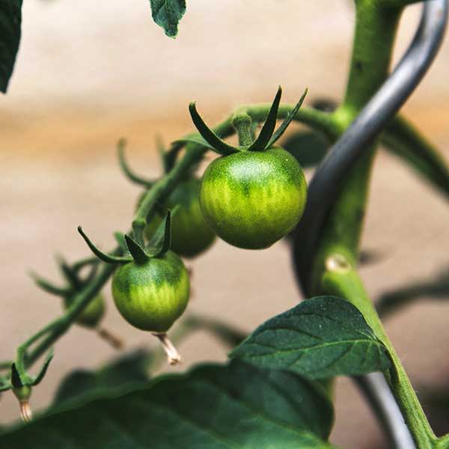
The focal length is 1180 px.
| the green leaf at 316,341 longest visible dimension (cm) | 3 |
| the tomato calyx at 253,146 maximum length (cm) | 3 |
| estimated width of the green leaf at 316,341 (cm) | 2 |
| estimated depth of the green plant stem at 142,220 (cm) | 29 |
